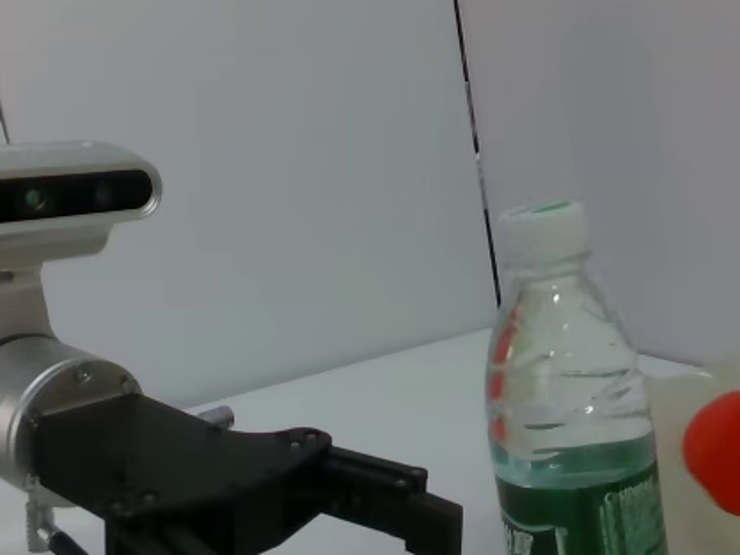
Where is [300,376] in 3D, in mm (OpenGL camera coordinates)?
(-61, -88, -948)

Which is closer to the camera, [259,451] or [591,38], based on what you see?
[259,451]

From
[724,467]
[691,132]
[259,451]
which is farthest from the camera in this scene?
[691,132]

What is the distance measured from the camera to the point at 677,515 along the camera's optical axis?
1.705 feet

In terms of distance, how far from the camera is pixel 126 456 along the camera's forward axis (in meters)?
0.36

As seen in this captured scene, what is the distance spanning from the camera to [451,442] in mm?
714

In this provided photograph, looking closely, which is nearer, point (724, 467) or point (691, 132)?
point (724, 467)

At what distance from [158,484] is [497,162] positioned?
26.36 inches

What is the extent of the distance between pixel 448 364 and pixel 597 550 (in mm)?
525

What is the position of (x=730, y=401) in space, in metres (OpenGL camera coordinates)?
(0.173, -0.060, -0.524)

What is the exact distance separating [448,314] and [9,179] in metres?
0.65

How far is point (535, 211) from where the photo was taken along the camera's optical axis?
38.6cm

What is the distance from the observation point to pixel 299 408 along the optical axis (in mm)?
852

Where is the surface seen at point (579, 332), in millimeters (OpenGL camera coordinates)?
(75, -20, -385)

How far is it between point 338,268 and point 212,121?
0.17 metres

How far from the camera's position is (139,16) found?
0.85 meters

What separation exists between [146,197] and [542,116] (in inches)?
21.17

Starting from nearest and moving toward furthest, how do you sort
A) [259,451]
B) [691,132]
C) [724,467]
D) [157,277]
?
[259,451] < [724,467] < [691,132] < [157,277]

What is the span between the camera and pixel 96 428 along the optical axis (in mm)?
385

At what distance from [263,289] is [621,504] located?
57.5 cm

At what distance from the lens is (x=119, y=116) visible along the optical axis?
85.9 cm

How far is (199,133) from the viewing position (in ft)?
2.91

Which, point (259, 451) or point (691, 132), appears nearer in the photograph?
point (259, 451)
